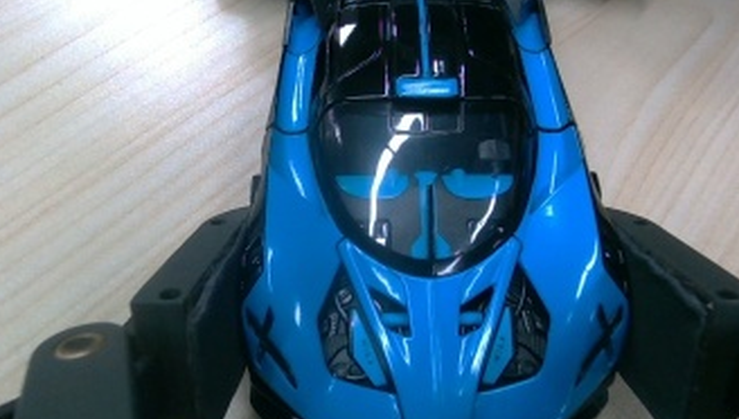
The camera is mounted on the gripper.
Looking at the spot at pixel x=359, y=95 and the spot at pixel x=722, y=1, what sits nearer the lens is the spot at pixel x=359, y=95.
The distance between the lens and the spot at pixel x=127, y=233 is 0.12 m.
The z-distance from the camera to the spot at pixel x=16, y=1 is 0.16 m.
The spot at pixel x=82, y=113 lies at roughly 0.13 m from the camera.
